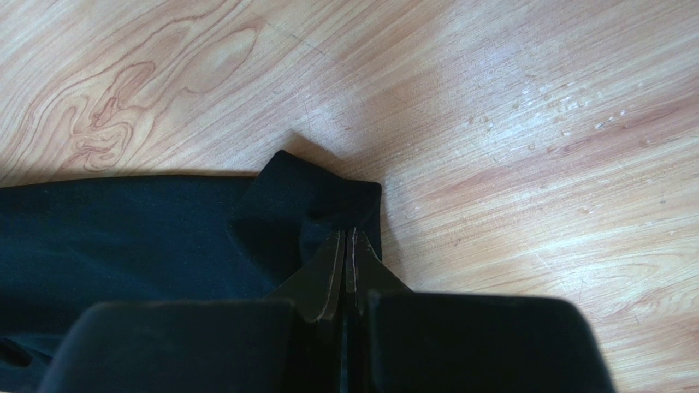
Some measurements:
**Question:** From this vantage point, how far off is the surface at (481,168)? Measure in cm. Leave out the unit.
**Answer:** 15.9

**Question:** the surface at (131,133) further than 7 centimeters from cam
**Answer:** yes

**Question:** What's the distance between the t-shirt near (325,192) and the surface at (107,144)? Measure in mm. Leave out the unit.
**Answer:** 120

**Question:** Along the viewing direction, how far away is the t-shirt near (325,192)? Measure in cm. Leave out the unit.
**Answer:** 17.2

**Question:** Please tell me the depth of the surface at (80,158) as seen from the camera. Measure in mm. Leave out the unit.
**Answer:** 193

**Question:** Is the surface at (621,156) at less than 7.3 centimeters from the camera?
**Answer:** no

